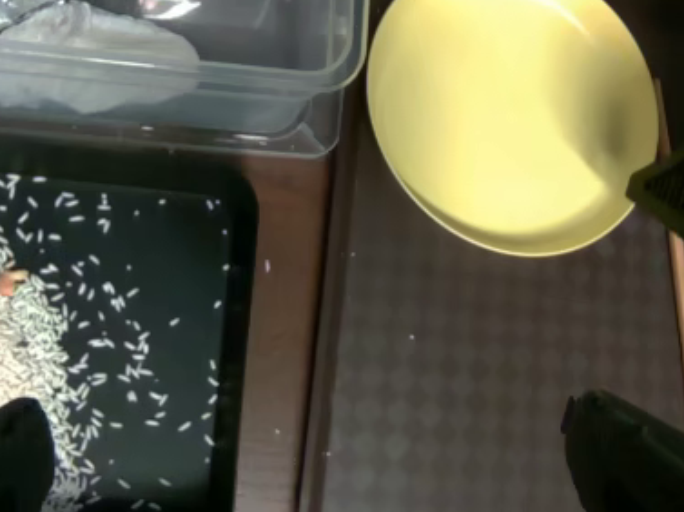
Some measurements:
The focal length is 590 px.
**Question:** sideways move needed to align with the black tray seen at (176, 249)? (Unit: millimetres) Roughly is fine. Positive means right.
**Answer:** -67

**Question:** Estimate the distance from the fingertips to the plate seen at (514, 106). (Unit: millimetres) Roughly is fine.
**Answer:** 315

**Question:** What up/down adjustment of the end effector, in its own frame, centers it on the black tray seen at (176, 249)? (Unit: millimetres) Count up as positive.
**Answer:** -81

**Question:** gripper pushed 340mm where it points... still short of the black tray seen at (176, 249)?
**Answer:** No

